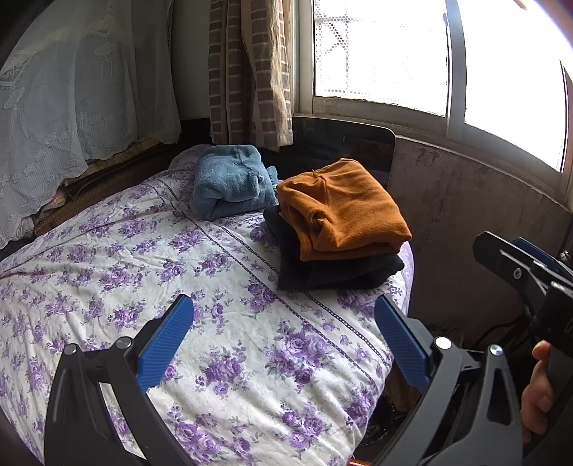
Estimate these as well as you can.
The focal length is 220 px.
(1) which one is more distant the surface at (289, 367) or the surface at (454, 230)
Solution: The surface at (454, 230) is further away.
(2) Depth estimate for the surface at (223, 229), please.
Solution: Roughly 41.0 cm from the viewpoint.
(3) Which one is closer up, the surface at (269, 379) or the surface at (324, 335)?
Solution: It looks like the surface at (269, 379) is nearer.
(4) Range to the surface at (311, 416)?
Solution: I'd estimate 15.5 cm.
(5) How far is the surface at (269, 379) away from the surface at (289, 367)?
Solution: Around 2.4 cm, point to point.
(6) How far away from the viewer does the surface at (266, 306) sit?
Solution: 26.7 cm, roughly.
